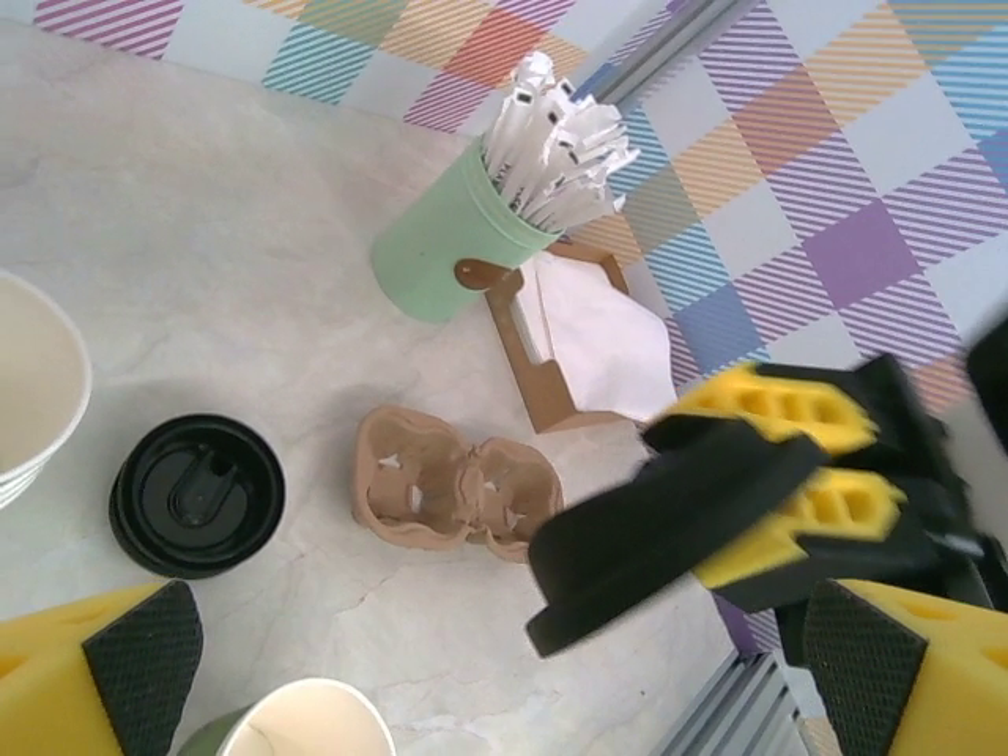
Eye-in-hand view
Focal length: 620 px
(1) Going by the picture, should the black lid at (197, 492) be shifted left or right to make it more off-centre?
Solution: Left
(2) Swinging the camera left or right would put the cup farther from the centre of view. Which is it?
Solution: Right
